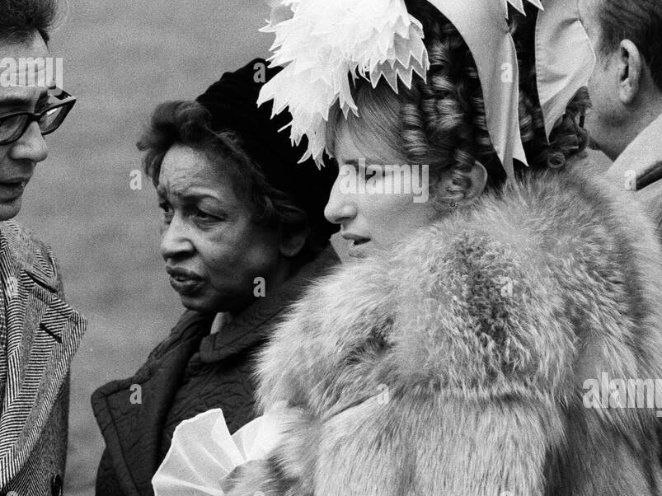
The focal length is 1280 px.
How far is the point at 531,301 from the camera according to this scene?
6.55 feet

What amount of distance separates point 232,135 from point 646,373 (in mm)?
1101

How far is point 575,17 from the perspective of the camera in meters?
2.16

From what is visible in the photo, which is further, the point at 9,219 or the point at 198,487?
the point at 9,219

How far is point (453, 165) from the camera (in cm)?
214

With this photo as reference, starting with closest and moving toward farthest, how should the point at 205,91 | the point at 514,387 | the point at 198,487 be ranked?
the point at 514,387 → the point at 198,487 → the point at 205,91

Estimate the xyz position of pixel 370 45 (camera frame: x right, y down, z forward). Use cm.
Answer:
(7, -33, 210)

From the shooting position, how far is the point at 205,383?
9.03ft

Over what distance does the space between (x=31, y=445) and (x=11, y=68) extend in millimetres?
748

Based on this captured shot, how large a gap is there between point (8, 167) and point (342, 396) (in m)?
0.92

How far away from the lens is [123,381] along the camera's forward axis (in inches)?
114

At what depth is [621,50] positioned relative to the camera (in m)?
2.66

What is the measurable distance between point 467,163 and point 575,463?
1.71ft

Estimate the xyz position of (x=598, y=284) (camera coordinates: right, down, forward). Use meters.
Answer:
(0.43, 0.06, 2.02)

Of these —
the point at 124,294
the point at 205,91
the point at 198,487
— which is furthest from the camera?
the point at 124,294

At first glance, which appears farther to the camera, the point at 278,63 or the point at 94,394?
the point at 94,394

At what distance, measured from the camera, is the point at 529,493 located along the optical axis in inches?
75.7

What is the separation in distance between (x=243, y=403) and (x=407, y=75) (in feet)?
2.89

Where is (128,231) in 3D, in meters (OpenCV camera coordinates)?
(-0.59, -0.05, 3.78)

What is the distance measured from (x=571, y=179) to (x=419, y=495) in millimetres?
581

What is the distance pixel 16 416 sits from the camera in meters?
2.55

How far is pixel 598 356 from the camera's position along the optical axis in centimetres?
200
